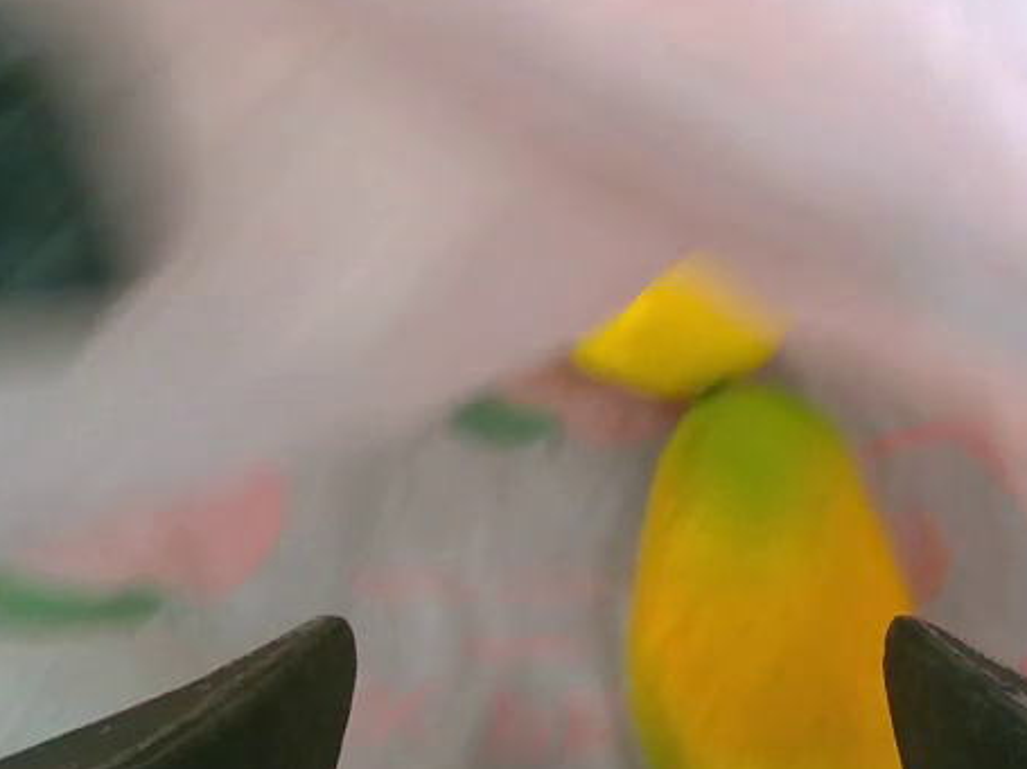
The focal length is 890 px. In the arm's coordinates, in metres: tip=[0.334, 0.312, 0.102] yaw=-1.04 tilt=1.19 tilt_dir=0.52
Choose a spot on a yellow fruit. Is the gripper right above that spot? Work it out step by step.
Yellow fruit: pixel (768, 600)
Where the gripper would land: (616, 699)
Gap right in the image ≈ 0.033 m
Gap up in the image ≈ 0.017 m
Image right, in the arm's axes = (cos(yaw), sin(yaw)) = (cos(-1.04), sin(-1.04)) = (0.506, -0.862)
Image up, in the arm's axes = (-sin(yaw), cos(yaw)) = (0.862, 0.506)
Move = gap right × image right + gap up × image up = 0.033 × (0.506, -0.862) + 0.017 × (0.862, 0.506) = (0.031, -0.020) m
New position = tip + move = (0.334, 0.312) + (0.031, -0.020) = (0.365, 0.292) m
Distance to move = √(0.031² + (-0.020)²) = 0.037 m
Lined up (within 0.02 m)? 0.037 ≥ 0.02, so no
